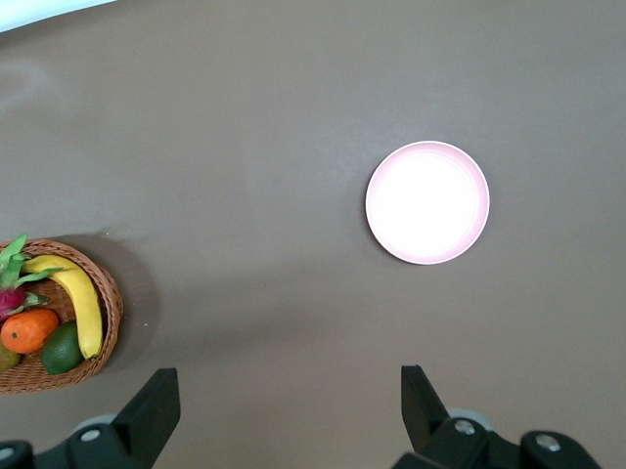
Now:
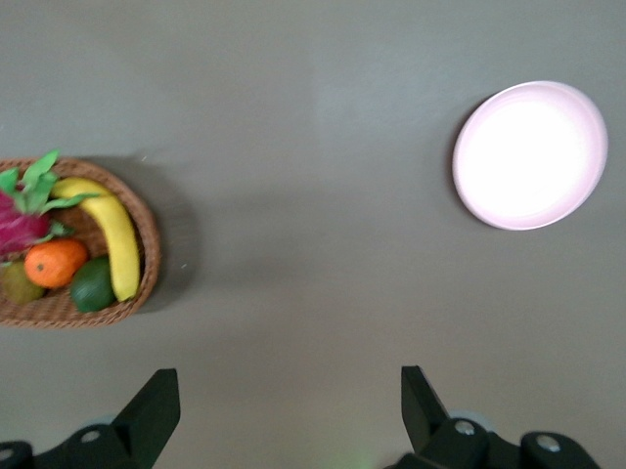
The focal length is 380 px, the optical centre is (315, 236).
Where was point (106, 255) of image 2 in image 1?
[74, 320]
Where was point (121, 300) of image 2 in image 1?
[86, 358]
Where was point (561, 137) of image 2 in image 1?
[454, 183]
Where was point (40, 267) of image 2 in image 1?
[14, 335]
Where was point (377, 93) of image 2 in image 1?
[295, 163]
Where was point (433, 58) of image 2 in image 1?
[338, 131]
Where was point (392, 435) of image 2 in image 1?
out of view
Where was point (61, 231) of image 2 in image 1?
[35, 302]
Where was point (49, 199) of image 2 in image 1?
[21, 275]
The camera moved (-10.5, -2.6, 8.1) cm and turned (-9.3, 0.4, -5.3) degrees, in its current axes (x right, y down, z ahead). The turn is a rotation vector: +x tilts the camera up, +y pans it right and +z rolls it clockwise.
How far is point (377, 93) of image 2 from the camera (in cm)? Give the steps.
Match in image 1: (295, 163)
Lens distortion: small
Corrected for the turn = (295, 163) rotated by (9.3, -0.4, 5.3) degrees = (301, 95)
Shift in x = 301 - 377 = -76 px
Pixels from centre = 301 - 315 = -14 px
Depth = (focal length * move right - pixels from centre * move ahead) / shift = (380 * (-10.5) - (-14) * 8.1) / (-76) = (-3990 - (-113.4)) / (-76) = -3876.6 / (-76) = 51.0 cm
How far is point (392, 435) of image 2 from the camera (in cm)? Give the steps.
Match in image 1: out of view, so can't triangulate
Depth by eye ≈ 64.4 cm
